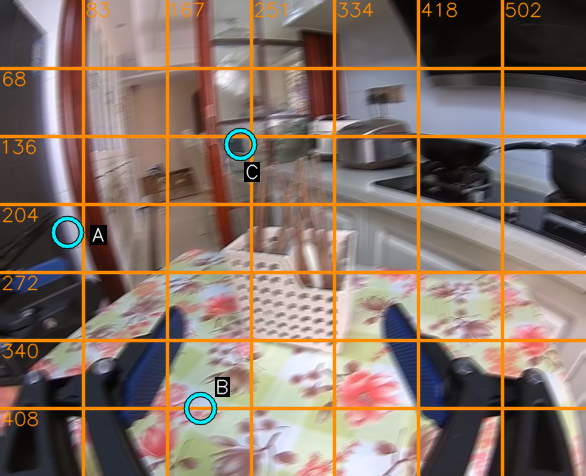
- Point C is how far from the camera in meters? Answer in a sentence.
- Seen from the camera, point C lies at a depth of 1.52 metres.
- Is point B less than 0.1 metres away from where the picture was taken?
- Nope
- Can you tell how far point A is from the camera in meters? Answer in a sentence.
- The distance from the camera to point A is 1.06 metres.
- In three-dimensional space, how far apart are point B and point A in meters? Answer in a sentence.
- The distance of point B from point A is about 1.33 metres.
